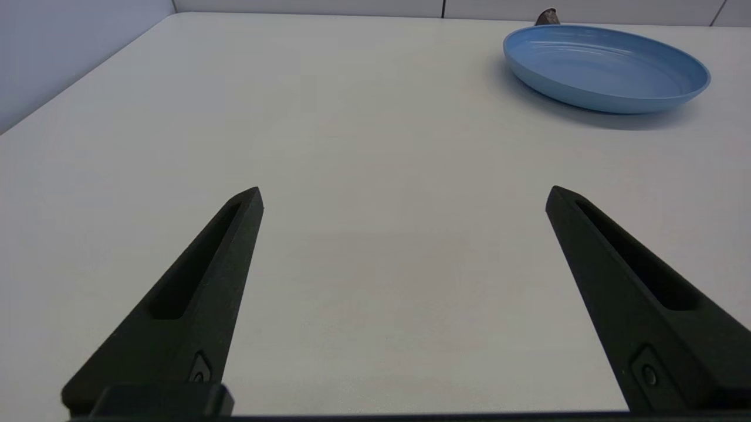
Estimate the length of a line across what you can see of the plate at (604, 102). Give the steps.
Real size ~ 18.8 cm
Edges: (504, 39), (694, 97)
Size in the image = sqrt((694 - 504)**2 + (97 - 39)**2) = 199 px
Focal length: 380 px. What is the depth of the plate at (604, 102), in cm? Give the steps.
Distance = focal length * real size / size in the image = 380 * 18.8 / 199 = 35.9 cm
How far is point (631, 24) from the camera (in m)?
0.567
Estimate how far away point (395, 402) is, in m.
0.158
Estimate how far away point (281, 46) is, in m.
0.467
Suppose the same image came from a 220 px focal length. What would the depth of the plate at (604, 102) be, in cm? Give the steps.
Distance = focal length * real size / size in the image = 220 * 18.8 / 199 = 20.8 cm
